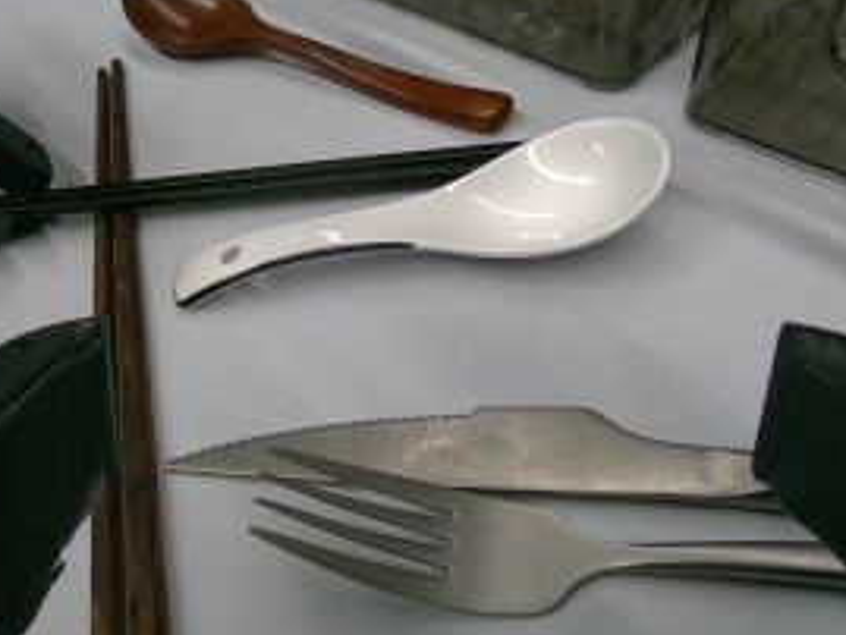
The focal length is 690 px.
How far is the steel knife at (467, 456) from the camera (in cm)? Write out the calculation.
Physical size ≈ 1.7 cm
Edge pixels: (466, 488), (469, 412)
Apparent size = √((469 - 466)² + (488 - 412)²) = 76 px
Distance = focal length · physical size / apparent size = 690 · 1.7 / 76 = 15.4 cm
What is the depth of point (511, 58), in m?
0.243
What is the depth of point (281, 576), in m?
0.137
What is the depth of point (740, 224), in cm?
17.9
